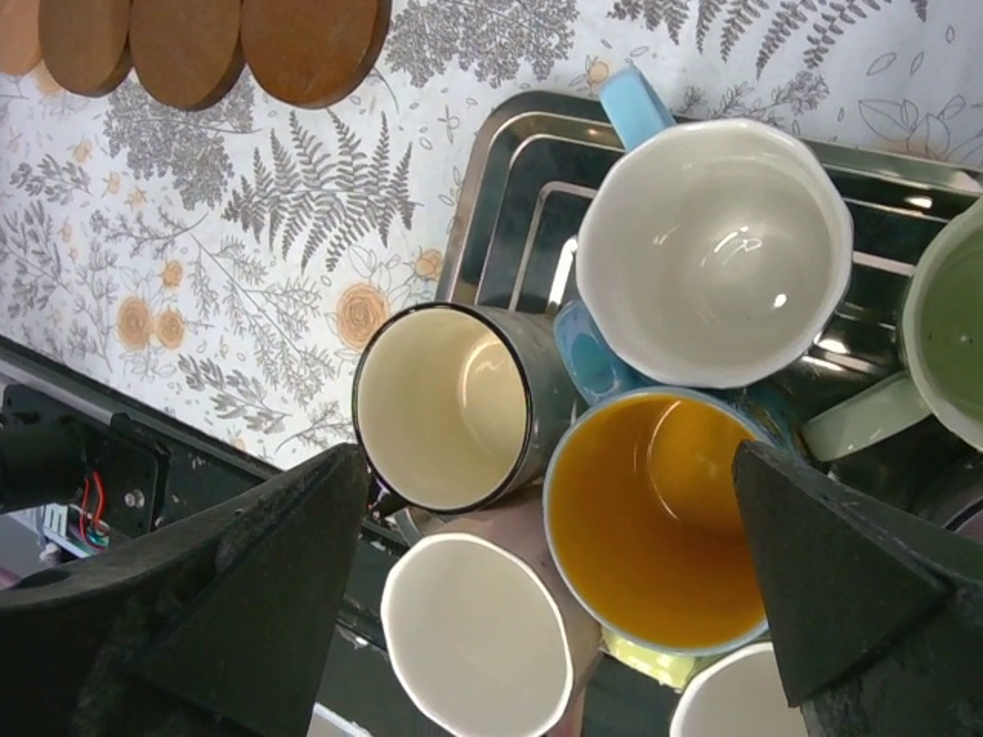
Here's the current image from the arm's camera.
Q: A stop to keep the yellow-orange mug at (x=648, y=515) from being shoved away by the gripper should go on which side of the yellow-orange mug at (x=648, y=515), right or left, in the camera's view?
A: right
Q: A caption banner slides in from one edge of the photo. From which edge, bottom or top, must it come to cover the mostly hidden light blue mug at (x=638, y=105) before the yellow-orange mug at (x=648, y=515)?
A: top
